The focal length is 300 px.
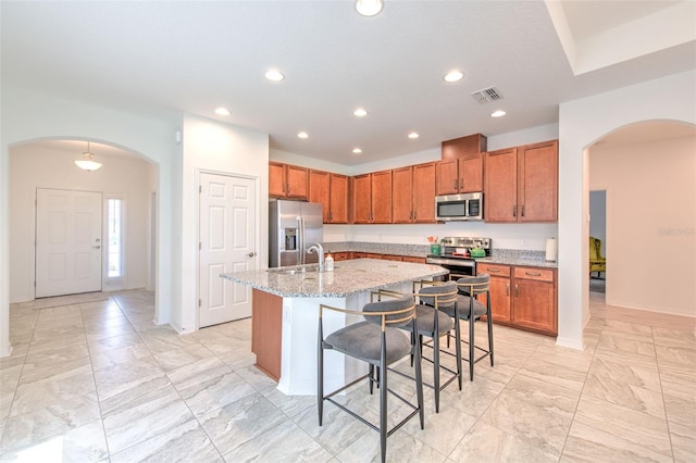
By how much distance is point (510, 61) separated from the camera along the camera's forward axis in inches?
103

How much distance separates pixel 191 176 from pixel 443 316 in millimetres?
3442

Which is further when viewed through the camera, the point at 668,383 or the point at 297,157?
the point at 297,157

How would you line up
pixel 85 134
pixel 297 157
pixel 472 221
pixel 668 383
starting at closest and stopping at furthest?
pixel 668 383 < pixel 85 134 < pixel 472 221 < pixel 297 157

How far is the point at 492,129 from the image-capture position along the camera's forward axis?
14.5 feet

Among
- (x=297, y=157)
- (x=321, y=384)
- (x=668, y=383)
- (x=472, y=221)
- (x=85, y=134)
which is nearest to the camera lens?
(x=321, y=384)

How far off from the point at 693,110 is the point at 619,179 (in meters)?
2.99

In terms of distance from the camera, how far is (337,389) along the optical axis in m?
2.43

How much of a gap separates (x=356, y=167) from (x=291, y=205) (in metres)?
2.54

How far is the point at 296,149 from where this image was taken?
552 centimetres

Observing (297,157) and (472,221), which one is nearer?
(472,221)

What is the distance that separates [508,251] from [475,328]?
1405mm

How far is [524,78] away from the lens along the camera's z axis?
2916 mm

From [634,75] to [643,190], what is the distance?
3216mm

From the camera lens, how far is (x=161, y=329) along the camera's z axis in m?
3.97

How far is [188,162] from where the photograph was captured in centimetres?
388

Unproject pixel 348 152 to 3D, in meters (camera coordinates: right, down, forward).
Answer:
(0.01, -1.48, 5.70)

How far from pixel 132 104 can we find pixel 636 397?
18.9 ft

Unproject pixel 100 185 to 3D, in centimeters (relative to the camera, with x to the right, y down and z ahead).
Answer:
(-502, -94, 614)

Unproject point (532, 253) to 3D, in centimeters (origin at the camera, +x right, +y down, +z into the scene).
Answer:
(267, 32, 439)

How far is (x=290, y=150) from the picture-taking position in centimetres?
560

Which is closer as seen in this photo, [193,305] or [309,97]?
[309,97]

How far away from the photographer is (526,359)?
122 inches
